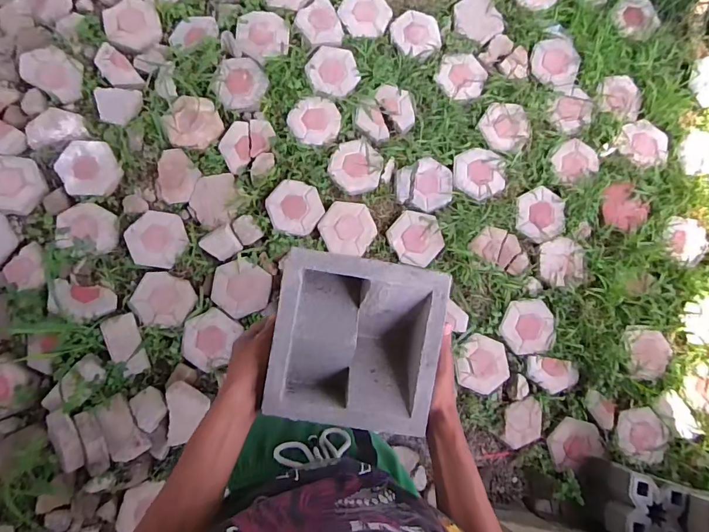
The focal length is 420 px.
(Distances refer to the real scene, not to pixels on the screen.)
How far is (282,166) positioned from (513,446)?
1.317 metres

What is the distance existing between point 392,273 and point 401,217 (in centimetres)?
110.5

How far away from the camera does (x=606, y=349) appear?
1.538 m

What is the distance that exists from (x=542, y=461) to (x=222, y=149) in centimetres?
160.1

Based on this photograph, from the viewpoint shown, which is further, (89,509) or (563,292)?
(563,292)

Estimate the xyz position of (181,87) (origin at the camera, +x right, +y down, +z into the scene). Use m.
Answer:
(-0.637, -0.659, 1.566)

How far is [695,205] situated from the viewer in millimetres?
1644

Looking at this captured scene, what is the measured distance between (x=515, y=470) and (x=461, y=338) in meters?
0.503

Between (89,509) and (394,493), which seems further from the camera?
(89,509)

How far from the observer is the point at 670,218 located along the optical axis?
1.638 m

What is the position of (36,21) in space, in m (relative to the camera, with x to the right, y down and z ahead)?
(-1.176, -0.901, 1.566)

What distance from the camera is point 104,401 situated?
137.7 centimetres

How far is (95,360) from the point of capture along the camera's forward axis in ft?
4.548

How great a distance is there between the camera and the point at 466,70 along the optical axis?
65.84 inches

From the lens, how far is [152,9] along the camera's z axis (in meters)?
1.592

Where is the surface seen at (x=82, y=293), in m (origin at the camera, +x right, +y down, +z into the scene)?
(-0.888, 0.089, 1.386)

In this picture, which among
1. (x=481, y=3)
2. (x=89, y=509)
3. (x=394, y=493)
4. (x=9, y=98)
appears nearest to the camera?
(x=394, y=493)

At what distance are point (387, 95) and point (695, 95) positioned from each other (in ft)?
4.206

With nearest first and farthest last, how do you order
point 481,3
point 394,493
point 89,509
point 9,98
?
1. point 394,493
2. point 89,509
3. point 9,98
4. point 481,3

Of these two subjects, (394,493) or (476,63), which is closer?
(394,493)

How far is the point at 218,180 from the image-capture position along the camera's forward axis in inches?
61.23

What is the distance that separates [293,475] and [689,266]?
5.860 ft

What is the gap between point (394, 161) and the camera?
1.624m
